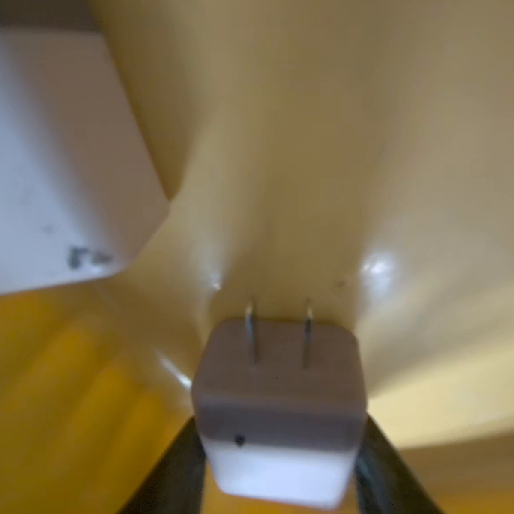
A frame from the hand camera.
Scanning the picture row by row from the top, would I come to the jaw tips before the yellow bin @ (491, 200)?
No.
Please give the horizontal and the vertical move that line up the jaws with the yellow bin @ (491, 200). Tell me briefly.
0.046 meters right and 0.071 meters up should do it.
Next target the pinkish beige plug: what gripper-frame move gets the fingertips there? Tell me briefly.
Estimate: 0.000 meters right, 0.029 meters up and 0.011 meters back.
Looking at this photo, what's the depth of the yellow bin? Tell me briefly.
Looks like 0.062 meters.
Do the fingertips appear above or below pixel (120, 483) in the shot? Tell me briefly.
In the shot, the fingertips are above pixel (120, 483).
